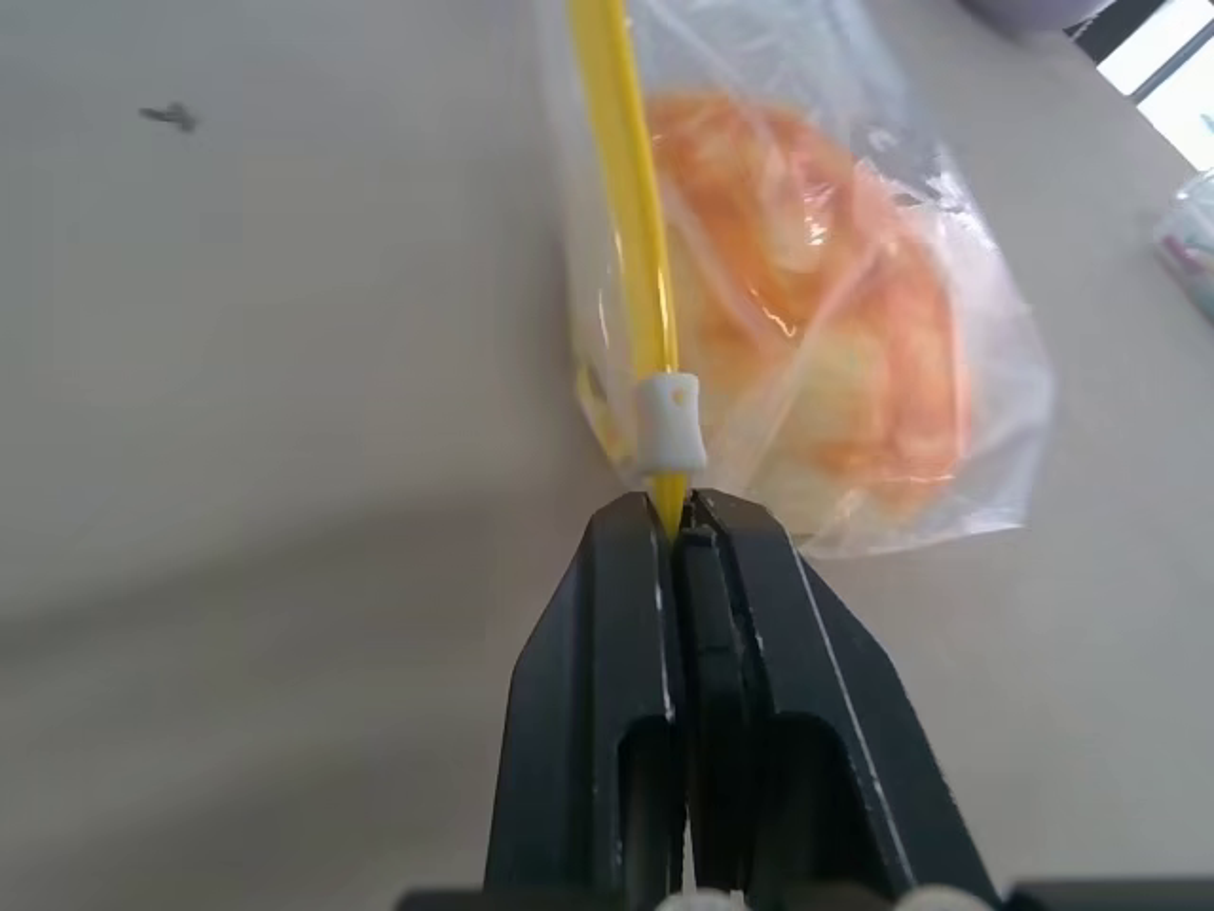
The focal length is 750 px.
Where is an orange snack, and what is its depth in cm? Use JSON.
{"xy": [810, 295], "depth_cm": 13.3}
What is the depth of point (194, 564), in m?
0.10
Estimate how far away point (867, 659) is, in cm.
6.5
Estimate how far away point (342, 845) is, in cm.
8.7
